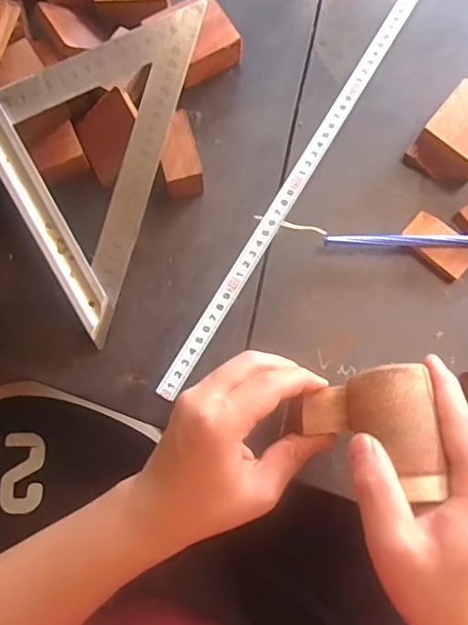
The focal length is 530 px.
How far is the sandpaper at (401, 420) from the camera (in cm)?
30.0
